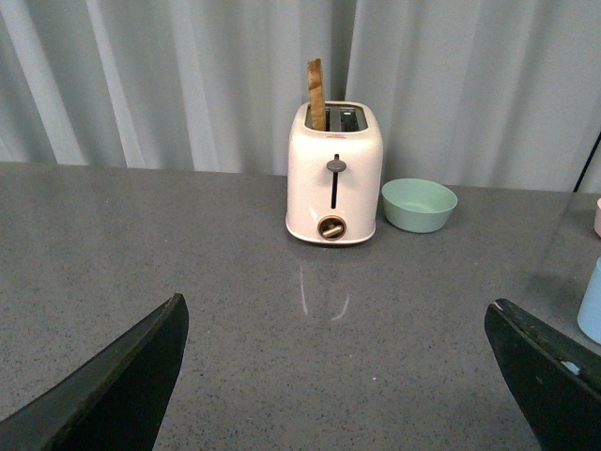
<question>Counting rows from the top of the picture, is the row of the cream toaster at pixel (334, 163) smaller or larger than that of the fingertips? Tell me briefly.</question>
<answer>The row number is smaller for the cream toaster at pixel (334, 163).</answer>
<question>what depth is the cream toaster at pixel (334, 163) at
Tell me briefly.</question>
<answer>About 46.1 cm.</answer>
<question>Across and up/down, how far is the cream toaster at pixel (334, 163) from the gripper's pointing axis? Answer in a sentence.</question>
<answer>You'd move 3.4 cm right and 9.0 cm down.</answer>
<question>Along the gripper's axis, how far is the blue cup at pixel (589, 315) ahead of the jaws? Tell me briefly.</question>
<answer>Around 23.3 cm to go.</answer>
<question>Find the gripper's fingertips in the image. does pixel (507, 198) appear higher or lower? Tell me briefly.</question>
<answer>In the image, pixel (507, 198) appears higher than the gripper's fingertips.</answer>
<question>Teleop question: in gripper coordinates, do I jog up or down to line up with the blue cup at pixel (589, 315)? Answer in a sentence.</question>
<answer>It's down.</answer>
